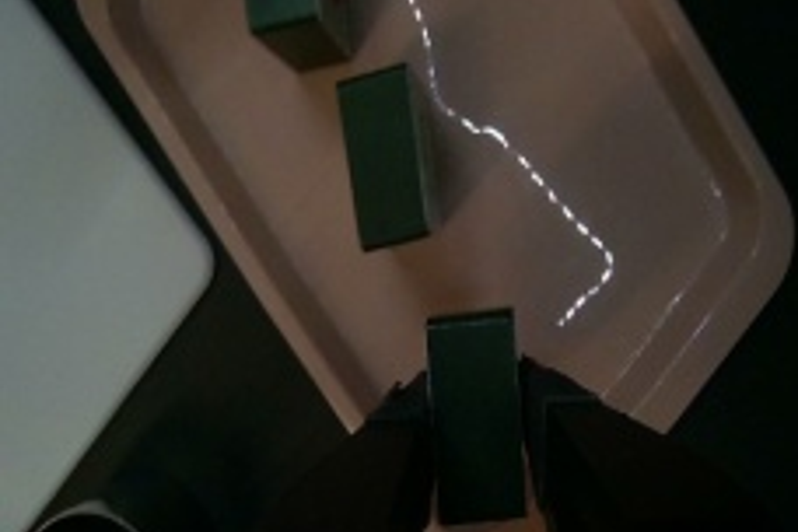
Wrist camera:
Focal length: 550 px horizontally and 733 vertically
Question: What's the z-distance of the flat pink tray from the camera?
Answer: approximately 0.185 metres

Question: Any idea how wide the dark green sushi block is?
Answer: approximately 0.019 metres

